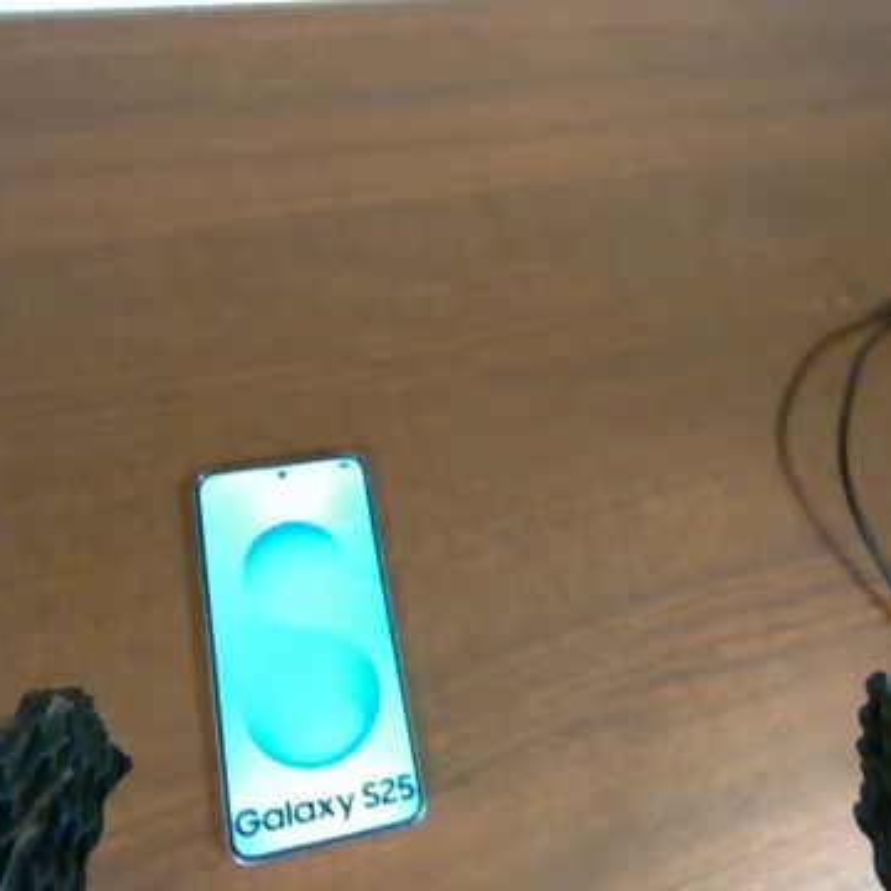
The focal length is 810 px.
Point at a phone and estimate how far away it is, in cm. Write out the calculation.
Position in the image: (322, 783)
Edges: (267, 467), (329, 841)
Apparent span = √((329 − 267)² + (841 − 467)²) = 379 px
Actual span ≈ 14.5 cm
Distance = focal length × actual span / apparent span = 810 × 14.5 / 379 = 31.0 cm
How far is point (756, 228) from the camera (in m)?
0.465
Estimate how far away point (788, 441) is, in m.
0.408
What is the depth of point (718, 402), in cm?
40.8
